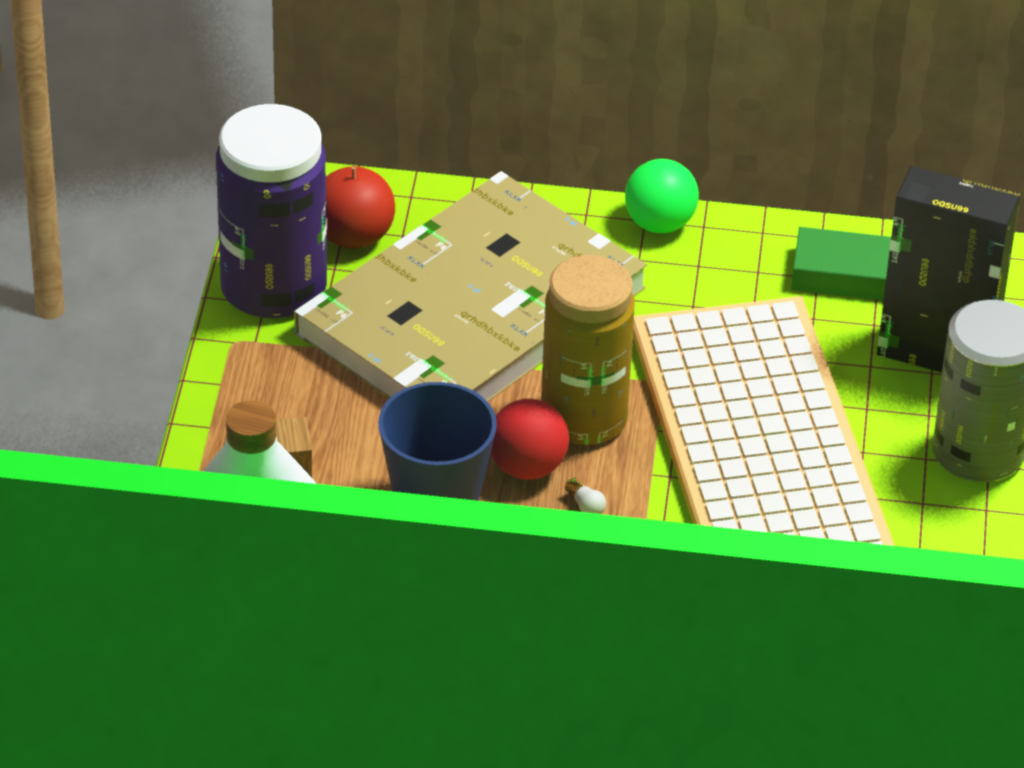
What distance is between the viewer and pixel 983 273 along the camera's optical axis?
2.754 meters

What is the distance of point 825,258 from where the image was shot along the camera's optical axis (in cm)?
288.5

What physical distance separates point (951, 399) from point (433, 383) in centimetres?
36.1

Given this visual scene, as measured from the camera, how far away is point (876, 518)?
2.705 meters

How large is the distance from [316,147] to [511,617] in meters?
0.768

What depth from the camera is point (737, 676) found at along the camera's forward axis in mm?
2085

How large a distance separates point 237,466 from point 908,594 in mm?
495

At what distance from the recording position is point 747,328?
9.305 feet

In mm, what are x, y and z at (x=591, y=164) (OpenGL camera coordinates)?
(66, 182, -3222)

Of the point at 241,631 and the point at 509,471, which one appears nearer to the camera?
the point at 241,631

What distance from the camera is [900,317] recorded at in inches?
110.63

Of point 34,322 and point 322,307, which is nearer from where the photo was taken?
point 322,307

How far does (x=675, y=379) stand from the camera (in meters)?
2.796

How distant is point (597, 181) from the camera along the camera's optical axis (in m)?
3.234

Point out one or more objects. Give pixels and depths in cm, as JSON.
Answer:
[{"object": "ball", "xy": [661, 196], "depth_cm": 289.5}]

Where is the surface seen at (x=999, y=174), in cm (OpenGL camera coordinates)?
(39.8, 17.1, -317.5)

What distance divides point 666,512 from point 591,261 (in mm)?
184

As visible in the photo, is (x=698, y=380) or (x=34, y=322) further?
(x=34, y=322)
